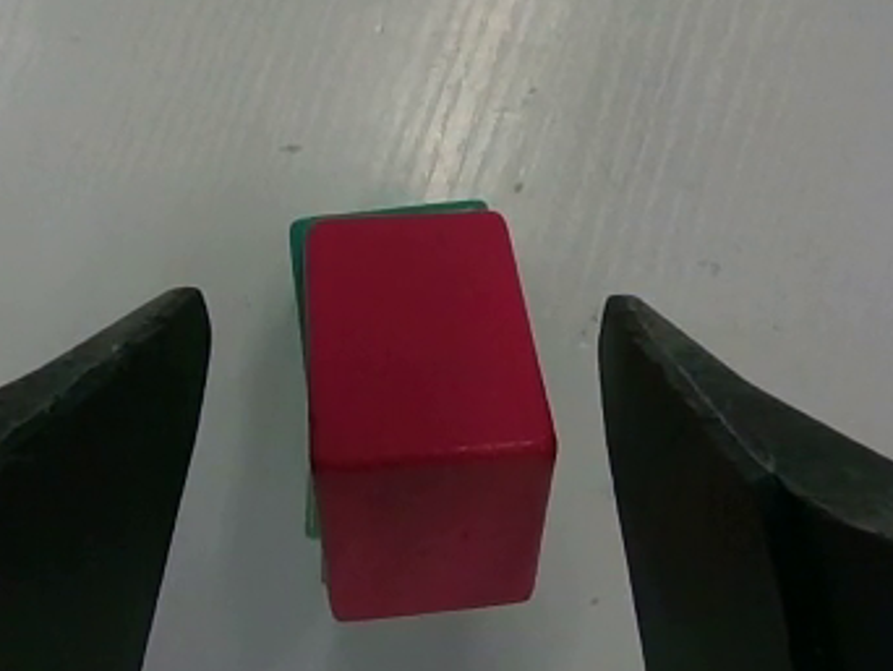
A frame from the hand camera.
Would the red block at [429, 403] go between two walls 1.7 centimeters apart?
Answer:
no
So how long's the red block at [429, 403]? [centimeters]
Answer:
about 5.5 centimeters
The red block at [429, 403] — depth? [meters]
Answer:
about 0.126 meters
